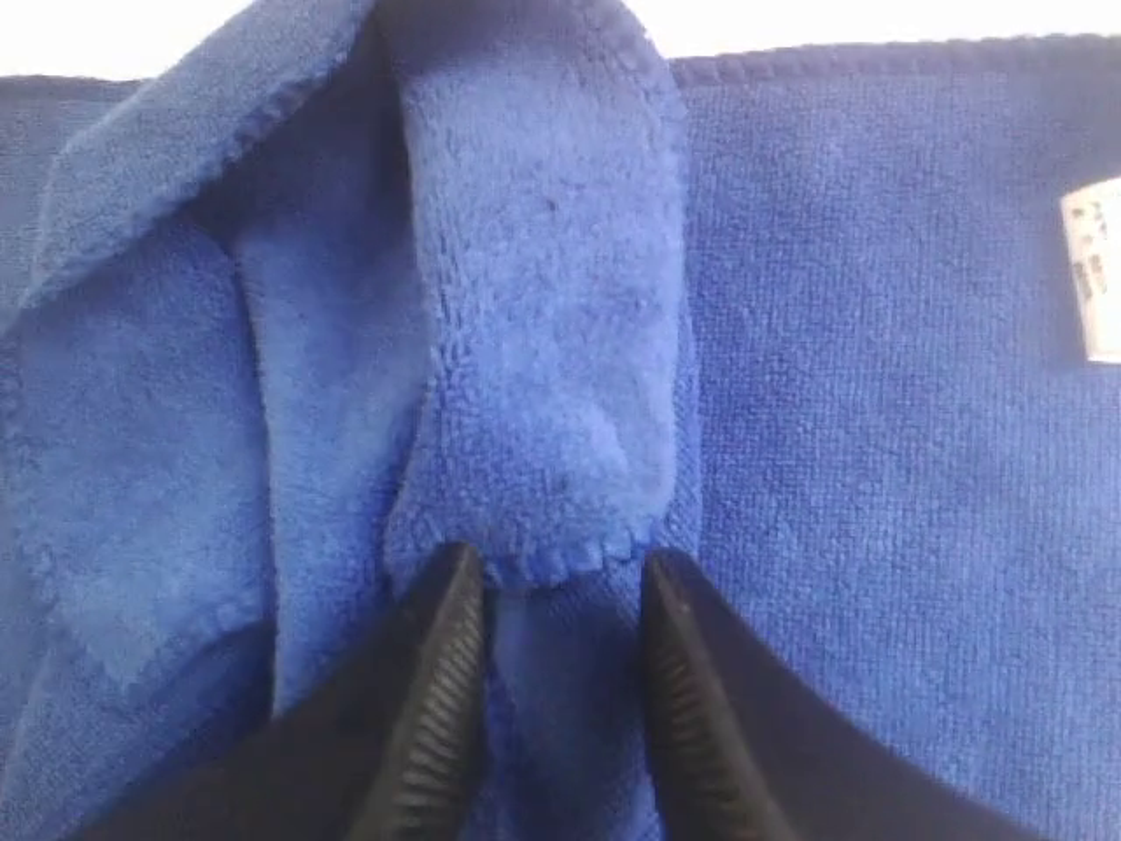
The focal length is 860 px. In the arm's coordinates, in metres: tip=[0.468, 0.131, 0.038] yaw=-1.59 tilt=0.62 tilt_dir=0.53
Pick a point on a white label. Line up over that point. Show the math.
White label: pixel (1093, 272)
Spot straight below the gripper: (555, 614)
Error right in the picture ~ 0.074 m
Error up in the picture ~ 0.051 m
Picture right, in the arm's axes = (cos(yaw), sin(yaw)) = (cos(-1.59), sin(-1.59)) = (-0.019, -1.000)
Picture up, in the arm's axes = (-sin(yaw), cos(yaw)) = (1.000, -0.019)
Move = error right * picture right + error up * picture up = 0.074 * (-0.019, -1.000) + 0.051 * (1.000, -0.019) = (0.050, -0.075) m
New position = tip + move = (0.468, 0.131) + (0.050, -0.075) = (0.518, 0.056) m
Distance to move = sqrt(0.050**2 + (-0.075)**2) = 0.090 m
Already lined up (within 0.02 m)? 0.090 >= 0.02, so no
